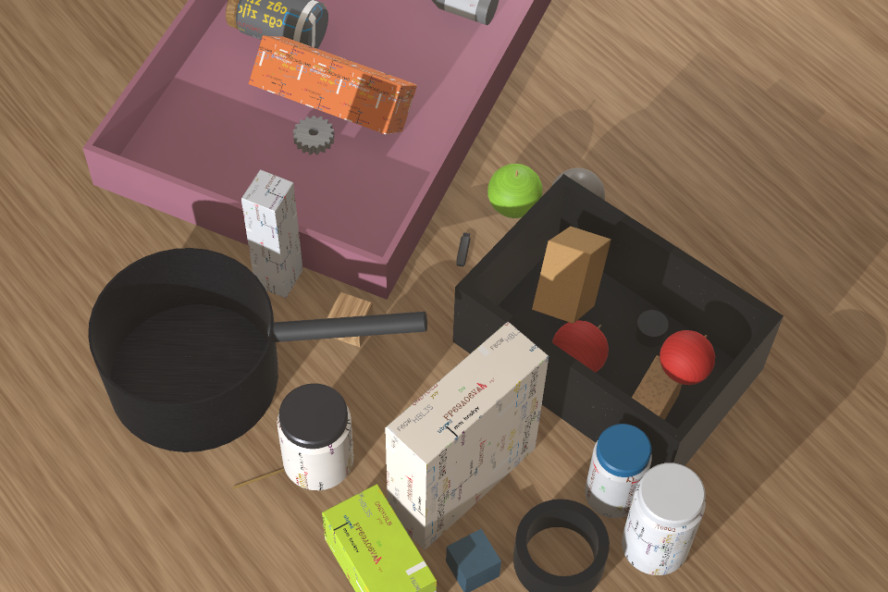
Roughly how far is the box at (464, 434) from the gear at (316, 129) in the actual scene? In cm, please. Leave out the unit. 58
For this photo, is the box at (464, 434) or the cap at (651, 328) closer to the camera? box
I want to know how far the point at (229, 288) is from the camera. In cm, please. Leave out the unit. 181
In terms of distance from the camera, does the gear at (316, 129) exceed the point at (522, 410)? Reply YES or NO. YES
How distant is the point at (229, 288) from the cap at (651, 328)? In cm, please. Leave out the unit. 49
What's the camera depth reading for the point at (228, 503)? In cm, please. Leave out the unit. 173
